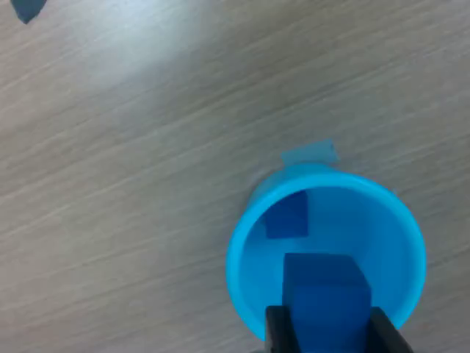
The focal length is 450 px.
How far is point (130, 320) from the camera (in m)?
0.315
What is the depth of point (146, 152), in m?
0.289
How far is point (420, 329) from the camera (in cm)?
31.2
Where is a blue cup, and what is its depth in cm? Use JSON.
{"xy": [311, 207], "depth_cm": 29.1}
